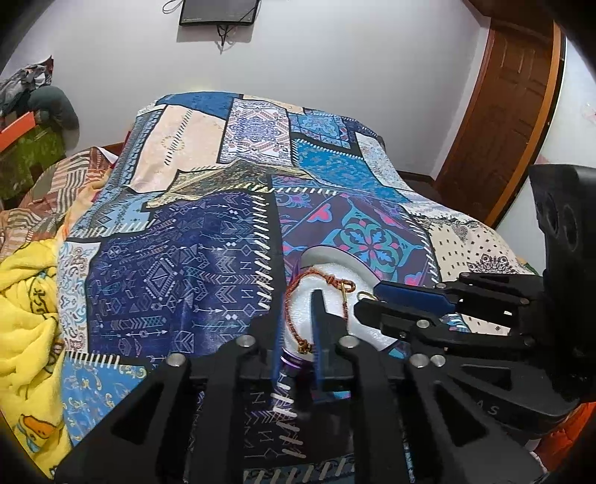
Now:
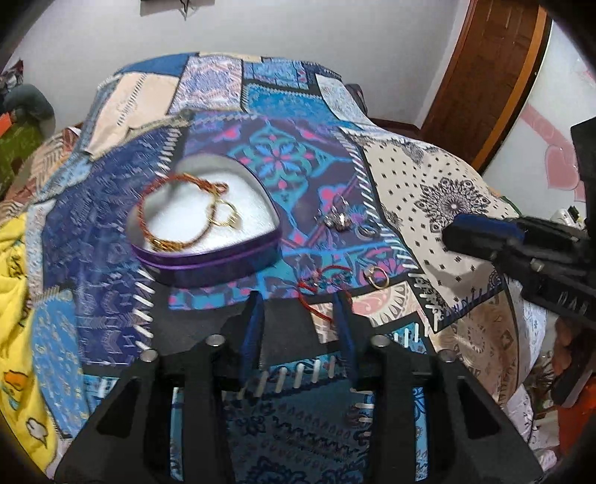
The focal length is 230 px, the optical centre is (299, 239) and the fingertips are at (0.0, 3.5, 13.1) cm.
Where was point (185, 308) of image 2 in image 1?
[328, 400]
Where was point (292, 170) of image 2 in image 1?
[385, 260]
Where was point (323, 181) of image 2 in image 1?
[407, 270]
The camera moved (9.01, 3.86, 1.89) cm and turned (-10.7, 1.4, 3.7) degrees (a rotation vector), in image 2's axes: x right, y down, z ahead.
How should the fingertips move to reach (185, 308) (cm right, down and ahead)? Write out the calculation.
In image 1: (328, 400)
Lens distortion: too large to triangulate
Estimated depth ≈ 12.1 cm
Right of the camera ≈ -6.8 cm
Down from the camera ≈ 4.1 cm
From the fingertips = (right, down, depth) - fingertips = (-6.8, 4.1, 12.1) - (0.0, 3.5, 13.1) = (-6.8, 0.6, -1.0) cm
Between the fingers? no
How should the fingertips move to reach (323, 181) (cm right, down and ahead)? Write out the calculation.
In image 1: (407, 270)
Lens distortion: too large to triangulate
Estimated depth ≈ 21.5 cm
Right of the camera ≈ 2.3 cm
Down from the camera ≈ -5.6 cm
From the fingertips = (right, down, depth) - fingertips = (2.3, -5.6, 21.5) - (0.0, 3.5, 13.1) = (2.3, -9.1, 8.4) cm
Between the fingers? no
